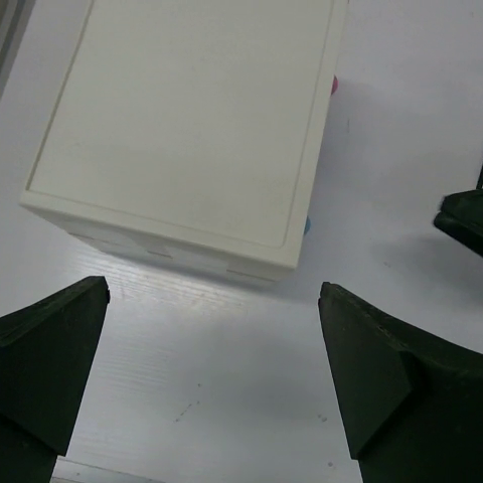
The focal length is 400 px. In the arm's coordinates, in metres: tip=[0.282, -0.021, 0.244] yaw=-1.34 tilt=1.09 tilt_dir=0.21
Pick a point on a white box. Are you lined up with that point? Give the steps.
White box: pixel (178, 156)
Going straight down, the gripper lands at: (209, 313)
Offset right in the image ≈ -0.021 m
Offset up in the image ≈ 0.087 m
Image right, in the arm's axes = (cos(yaw), sin(yaw)) = (cos(-1.34), sin(-1.34)) = (0.229, -0.973)
Image up, in the arm's axes = (-sin(yaw), cos(yaw)) = (0.973, 0.229)
Move = offset right × image right + offset up × image up = -0.021 × (0.229, -0.973) + 0.087 × (0.973, 0.229) = (0.080, 0.040) m
Goal = tip + move = (0.282, -0.021) + (0.080, 0.040) = (0.362, 0.019) m
Length of the move = √(0.080² + 0.040²) = 0.089 m
Lined up (within 0.02 m)? 0.089 ≥ 0.02, so no
